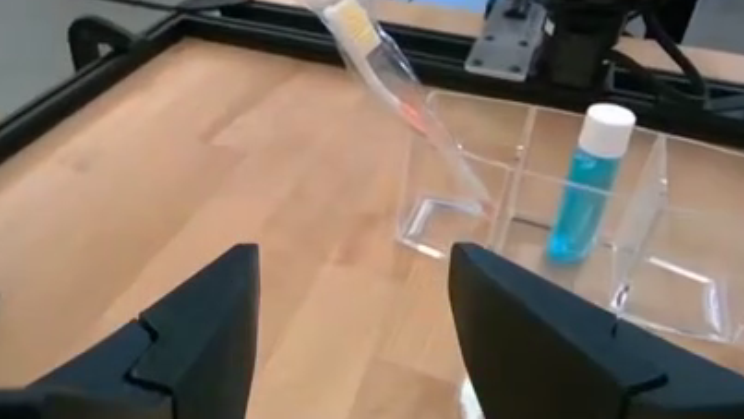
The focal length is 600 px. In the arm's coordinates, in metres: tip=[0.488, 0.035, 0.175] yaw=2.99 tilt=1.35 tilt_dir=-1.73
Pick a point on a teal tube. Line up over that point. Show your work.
Teal tube: pixel (588, 181)
Going straight down, the gripper lands: below the image
Offset right in the image ≈ 0.143 m
Offset up in the image ≈ 0.175 m
Image right, in the arm's axes = (cos(yaw), sin(yaw)) = (cos(2.99), sin(2.99)) = (-0.989, 0.151)
Image up, in the arm's axes = (-sin(yaw), cos(yaw)) = (-0.151, -0.989)
Move = offset right · image right + offset up · image up = 0.143 · (-0.989, 0.151) + 0.175 · (-0.151, -0.989) = (-0.168, -0.151) m
Goal = tip + move = (0.488, 0.035) + (-0.168, -0.151) = (0.320, -0.116) m
Length of the move = √((-0.168)² + (-0.151)²) = 0.226 m
Lined up before the move (within 0.02 m)? 0.226 ≥ 0.02, so no
